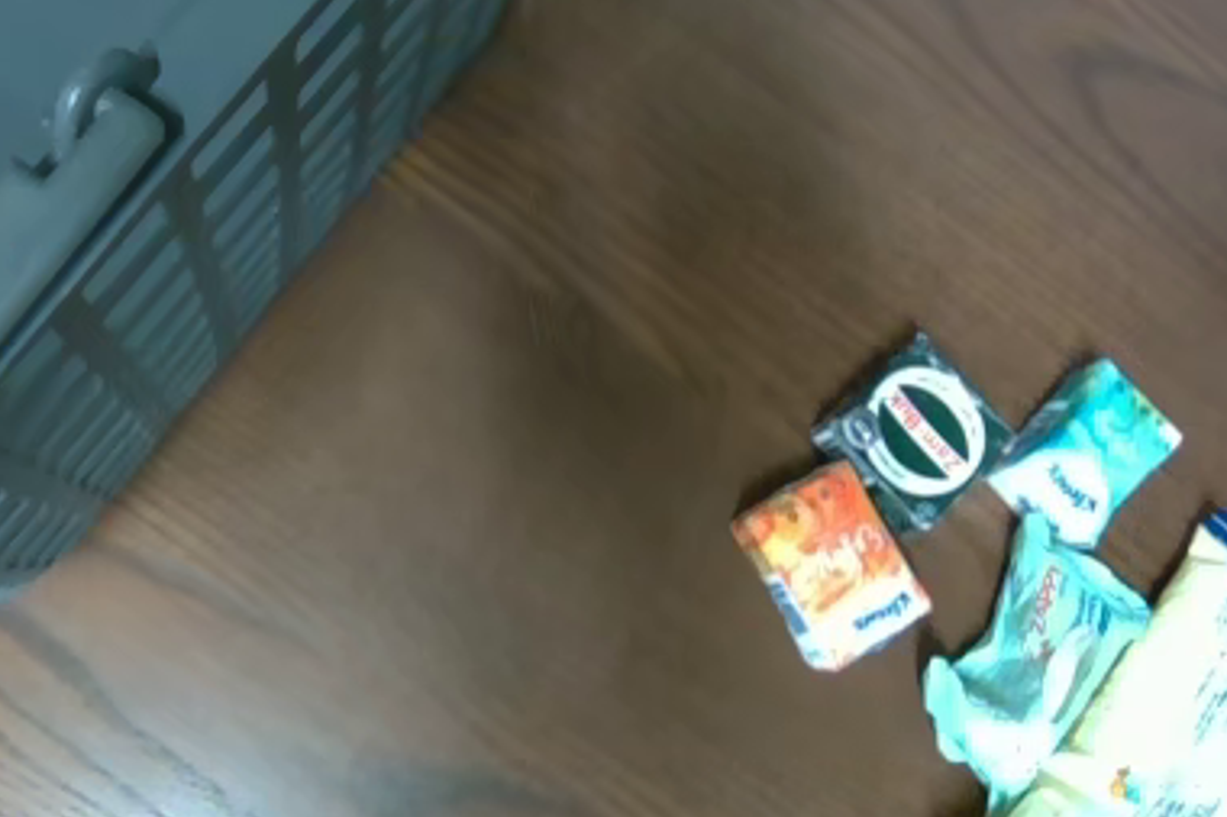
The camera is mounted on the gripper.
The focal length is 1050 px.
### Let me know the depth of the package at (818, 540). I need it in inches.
Roughly 16.9 inches.

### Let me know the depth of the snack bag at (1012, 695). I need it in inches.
Roughly 17.3 inches.

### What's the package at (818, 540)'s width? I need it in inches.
Roughly 2.1 inches.

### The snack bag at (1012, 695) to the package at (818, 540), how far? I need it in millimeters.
Roughly 108 millimeters.

